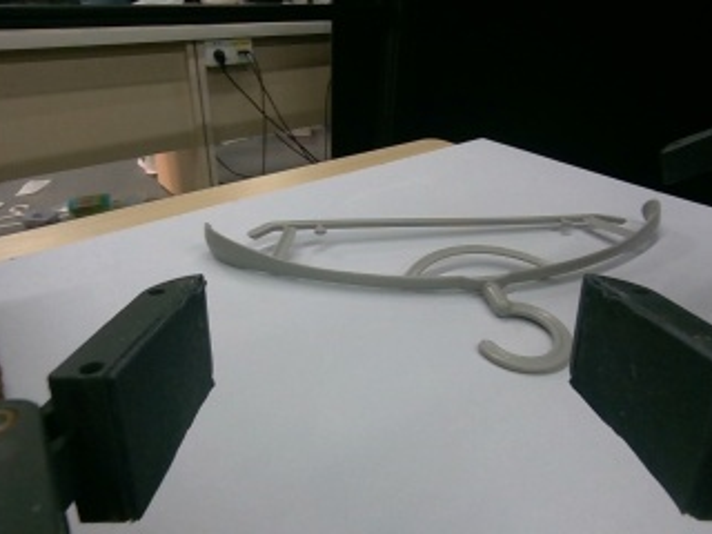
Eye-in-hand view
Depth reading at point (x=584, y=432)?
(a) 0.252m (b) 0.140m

(a)

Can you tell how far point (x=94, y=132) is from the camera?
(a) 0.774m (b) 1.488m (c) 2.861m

(b)

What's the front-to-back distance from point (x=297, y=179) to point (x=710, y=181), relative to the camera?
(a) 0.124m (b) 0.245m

(b)

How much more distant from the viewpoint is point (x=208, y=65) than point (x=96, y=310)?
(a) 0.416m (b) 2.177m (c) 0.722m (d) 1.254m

(d)

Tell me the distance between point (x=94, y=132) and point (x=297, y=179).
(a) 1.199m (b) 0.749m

(a)

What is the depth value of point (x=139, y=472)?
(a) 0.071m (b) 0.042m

(a)

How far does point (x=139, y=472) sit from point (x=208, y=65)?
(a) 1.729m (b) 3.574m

(a)

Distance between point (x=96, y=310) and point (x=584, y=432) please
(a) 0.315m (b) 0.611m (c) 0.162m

(a)

